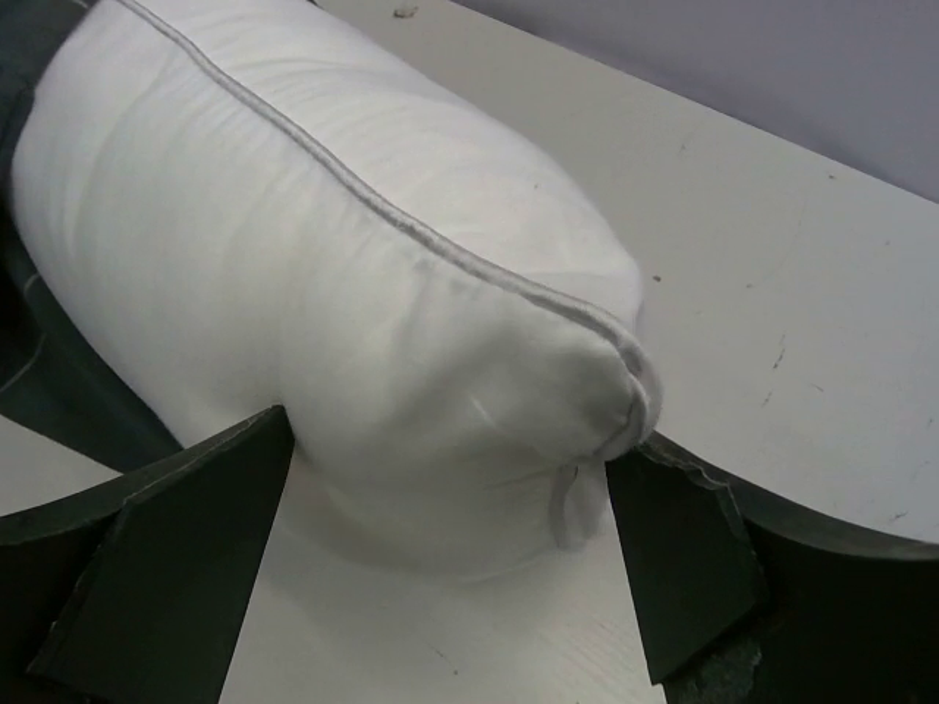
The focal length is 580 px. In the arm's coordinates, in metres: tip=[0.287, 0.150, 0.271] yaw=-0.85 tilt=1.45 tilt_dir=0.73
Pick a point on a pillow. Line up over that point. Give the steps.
Pillow: pixel (327, 176)
Where the gripper would land: (450, 421)
Gap right in the picture ≈ -0.030 m
Gap up in the picture ≈ 0.051 m
Picture right, in the arm's axes = (cos(yaw), sin(yaw)) = (cos(-0.85), sin(-0.85)) = (0.660, -0.751)
Picture up, in the arm's axes = (-sin(yaw), cos(yaw)) = (0.751, 0.660)
Move = gap right × picture right + gap up × picture up = -0.030 × (0.660, -0.751) + 0.051 × (0.751, 0.660) = (0.019, 0.056) m
New position = tip + move = (0.287, 0.150) + (0.019, 0.056) = (0.306, 0.206) m
Length of the move = √(0.019² + 0.056²) = 0.059 m
Lined up already (within 0.02 m)? 0.059 ≥ 0.02, so no
